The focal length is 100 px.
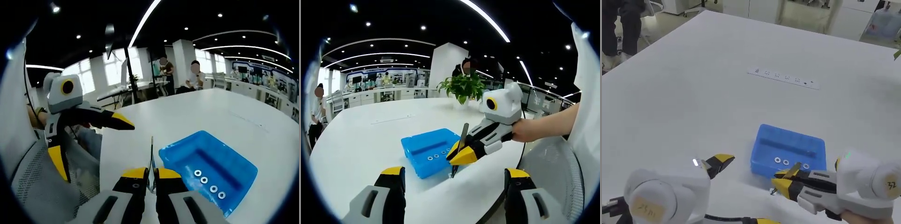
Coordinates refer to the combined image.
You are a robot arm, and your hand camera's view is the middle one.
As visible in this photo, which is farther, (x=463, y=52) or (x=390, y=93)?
(x=390, y=93)

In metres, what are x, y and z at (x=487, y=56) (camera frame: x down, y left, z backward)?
(-2.528, -1.256, -3.124)

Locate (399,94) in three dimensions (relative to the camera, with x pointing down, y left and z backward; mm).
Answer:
(-739, 1571, -2356)

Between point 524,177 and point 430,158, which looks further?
point 430,158

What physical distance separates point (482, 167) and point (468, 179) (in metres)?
0.064

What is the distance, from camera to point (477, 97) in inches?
30.93

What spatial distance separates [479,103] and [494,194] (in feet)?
4.063

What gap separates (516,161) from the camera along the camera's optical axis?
0.930 feet

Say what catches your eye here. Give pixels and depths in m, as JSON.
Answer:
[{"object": "potted plant", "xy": [462, 85], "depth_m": 0.678}, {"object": "tweezers", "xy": [459, 147], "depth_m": 0.175}, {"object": "container", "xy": [427, 151], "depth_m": 0.291}]

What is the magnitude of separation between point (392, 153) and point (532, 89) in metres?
6.111

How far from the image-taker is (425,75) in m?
4.789

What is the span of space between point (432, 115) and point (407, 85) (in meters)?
2.892

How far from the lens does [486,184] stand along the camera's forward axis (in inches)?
7.91

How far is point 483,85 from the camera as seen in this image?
0.770 metres

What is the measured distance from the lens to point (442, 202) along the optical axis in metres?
0.147

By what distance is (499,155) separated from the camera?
1.037ft

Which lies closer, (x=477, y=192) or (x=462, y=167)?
(x=477, y=192)

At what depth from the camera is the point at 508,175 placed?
82 mm
